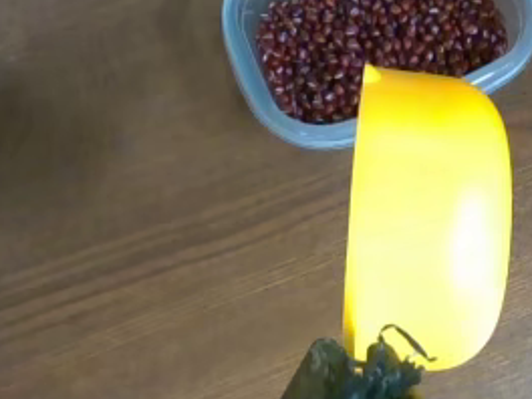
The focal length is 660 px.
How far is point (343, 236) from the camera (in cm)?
38.0
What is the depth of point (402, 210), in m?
0.101
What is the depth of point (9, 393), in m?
0.352
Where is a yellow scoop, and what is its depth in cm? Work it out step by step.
Position in the image: (430, 228)
Edges: (421, 344), (440, 77)
Size in the image = √((440 - 421)² + (344 - 77)²) = 268 px
Actual size ≈ 4.4 cm
Distance from the camera = focal length × actual size / size in the image = 660 × 4.4 / 268 = 10.8 cm
